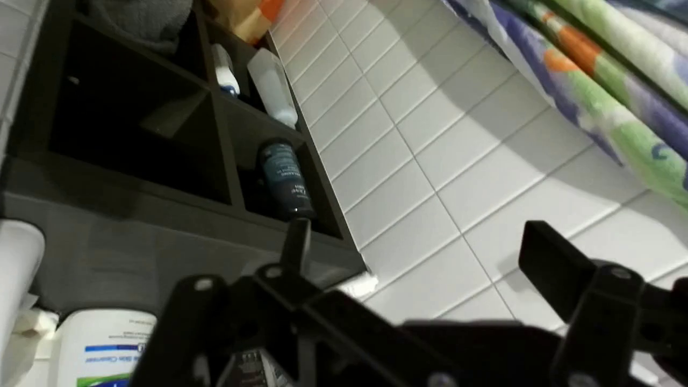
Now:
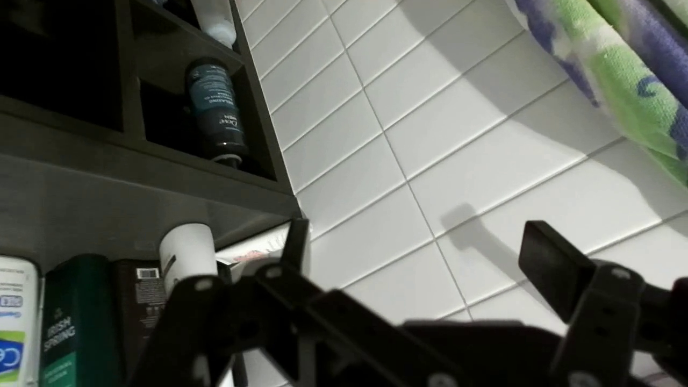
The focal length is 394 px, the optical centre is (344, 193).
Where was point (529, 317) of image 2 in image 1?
hidden
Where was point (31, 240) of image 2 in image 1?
[161, 296]
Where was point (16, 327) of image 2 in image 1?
hidden
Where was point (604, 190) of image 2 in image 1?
[640, 234]
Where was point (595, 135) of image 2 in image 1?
[626, 188]
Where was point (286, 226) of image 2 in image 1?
[354, 278]
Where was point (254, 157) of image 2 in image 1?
[321, 220]
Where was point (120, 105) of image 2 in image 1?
[228, 184]
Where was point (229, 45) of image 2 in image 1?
[292, 126]
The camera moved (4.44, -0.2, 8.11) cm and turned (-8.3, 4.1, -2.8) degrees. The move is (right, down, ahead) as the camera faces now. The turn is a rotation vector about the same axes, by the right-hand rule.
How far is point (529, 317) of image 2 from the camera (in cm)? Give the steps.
Match in image 1: hidden, so can't triangulate
Estimated depth ≈ 36.0 cm
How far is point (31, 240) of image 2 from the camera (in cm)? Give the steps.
Match in image 1: (161, 296)
Lens distortion: small
With the camera's turn undone = (161, 296) rotated by (8.3, -4.1, 2.8) degrees = (127, 230)
Shift in x = 127 - 31 = 96 px
Pixels from centre = 127 - 344 = -217 px
Depth = (focal length * move right - pixels from centre * move ahead) / shift = (394 * 4.44 - (-217) * 8.11) / 96 = (1749.36 - (-1759.87)) / 96 = 3509.23 / 96 = 36.6 cm
